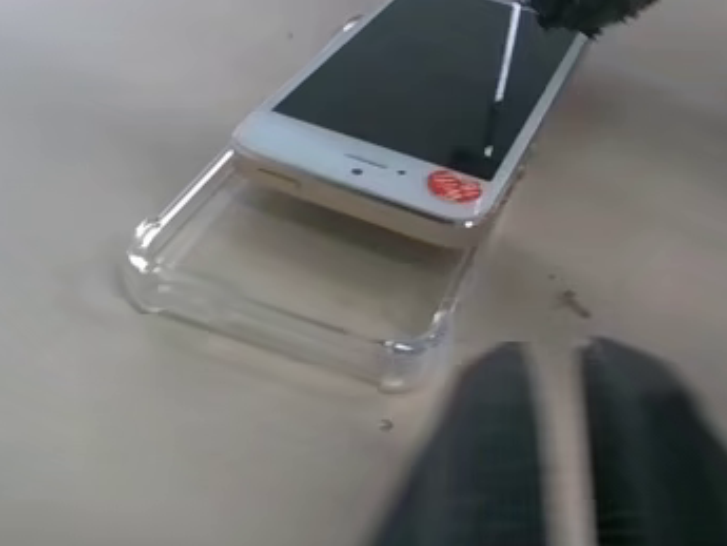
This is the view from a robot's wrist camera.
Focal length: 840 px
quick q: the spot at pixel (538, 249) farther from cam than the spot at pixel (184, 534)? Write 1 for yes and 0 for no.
1

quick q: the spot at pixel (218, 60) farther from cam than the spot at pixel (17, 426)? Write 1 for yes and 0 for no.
1

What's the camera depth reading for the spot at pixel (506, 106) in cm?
18.3 centimeters

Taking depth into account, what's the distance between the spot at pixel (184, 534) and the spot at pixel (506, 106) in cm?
11.6 centimeters

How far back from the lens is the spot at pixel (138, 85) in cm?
18.6 centimeters

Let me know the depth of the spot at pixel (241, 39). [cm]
21.0 centimeters

